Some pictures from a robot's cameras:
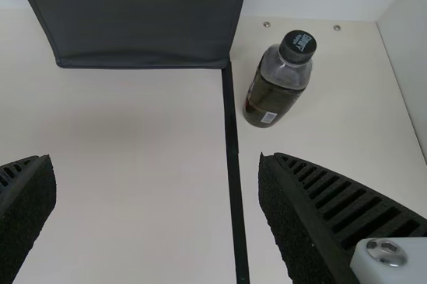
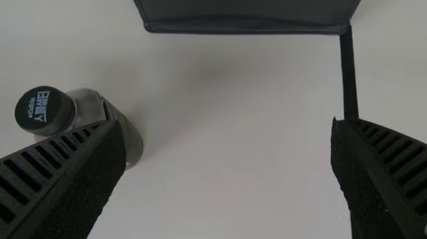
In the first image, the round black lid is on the right.
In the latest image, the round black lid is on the left.
